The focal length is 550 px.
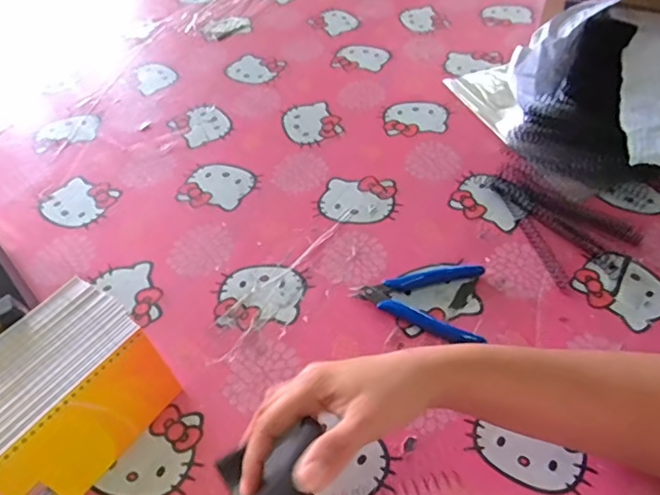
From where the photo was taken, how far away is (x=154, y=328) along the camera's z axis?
0.49 meters

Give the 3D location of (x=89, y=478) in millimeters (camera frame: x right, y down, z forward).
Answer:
(-175, 168, 397)

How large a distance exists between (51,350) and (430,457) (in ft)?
0.94

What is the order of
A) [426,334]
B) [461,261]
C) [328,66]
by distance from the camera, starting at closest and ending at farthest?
1. [426,334]
2. [461,261]
3. [328,66]

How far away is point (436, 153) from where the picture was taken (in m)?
0.64

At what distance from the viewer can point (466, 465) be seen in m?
0.40

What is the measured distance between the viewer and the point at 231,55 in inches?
31.92

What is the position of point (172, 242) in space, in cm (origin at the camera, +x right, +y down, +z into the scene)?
(-16.3, -0.5, 56.3)

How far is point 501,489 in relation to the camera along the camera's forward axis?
15.36 inches

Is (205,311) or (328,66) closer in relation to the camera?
(205,311)

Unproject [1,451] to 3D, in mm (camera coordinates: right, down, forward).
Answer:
(-207, 129, 344)

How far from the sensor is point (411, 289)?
0.50 metres

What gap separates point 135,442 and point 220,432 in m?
0.07

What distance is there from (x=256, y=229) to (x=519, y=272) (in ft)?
0.87

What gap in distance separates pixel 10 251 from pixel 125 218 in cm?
11.6

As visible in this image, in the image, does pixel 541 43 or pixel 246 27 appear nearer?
pixel 541 43

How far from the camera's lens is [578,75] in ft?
2.15

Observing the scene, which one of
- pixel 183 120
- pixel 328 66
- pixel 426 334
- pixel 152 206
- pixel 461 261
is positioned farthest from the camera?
pixel 328 66

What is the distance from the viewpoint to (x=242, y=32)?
34.24 inches

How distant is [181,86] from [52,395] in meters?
0.51

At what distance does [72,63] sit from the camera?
822mm

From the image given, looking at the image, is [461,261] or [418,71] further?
[418,71]

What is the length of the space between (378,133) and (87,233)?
35.3 cm
